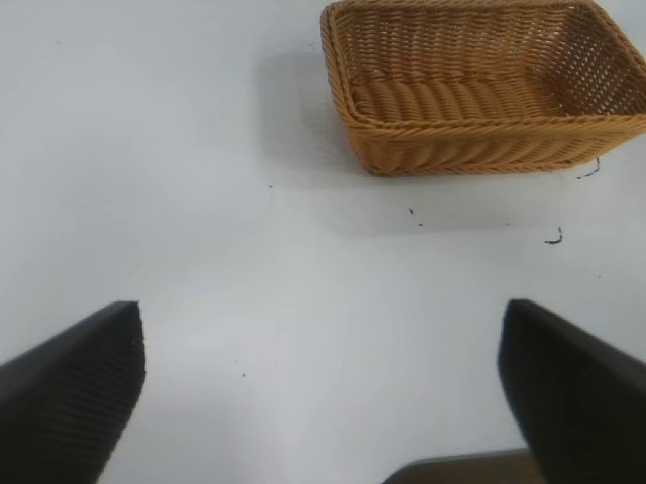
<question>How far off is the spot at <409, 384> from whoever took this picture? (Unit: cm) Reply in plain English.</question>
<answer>It's roughly 32.2 cm from the lens.</answer>
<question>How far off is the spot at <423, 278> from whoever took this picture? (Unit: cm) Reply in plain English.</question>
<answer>It's roughly 36.6 cm from the lens.</answer>
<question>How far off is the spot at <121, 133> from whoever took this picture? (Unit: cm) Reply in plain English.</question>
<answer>It's roughly 43.2 cm from the lens.</answer>
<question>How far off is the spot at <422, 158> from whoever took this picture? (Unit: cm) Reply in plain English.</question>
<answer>It's roughly 38.9 cm from the lens.</answer>
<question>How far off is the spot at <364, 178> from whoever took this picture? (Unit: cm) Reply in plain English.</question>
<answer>It's roughly 41.9 cm from the lens.</answer>
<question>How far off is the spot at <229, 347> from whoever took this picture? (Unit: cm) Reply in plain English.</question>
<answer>It's roughly 32.9 cm from the lens.</answer>
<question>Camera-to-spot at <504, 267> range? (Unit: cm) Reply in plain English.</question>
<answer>It's 37.6 cm away.</answer>
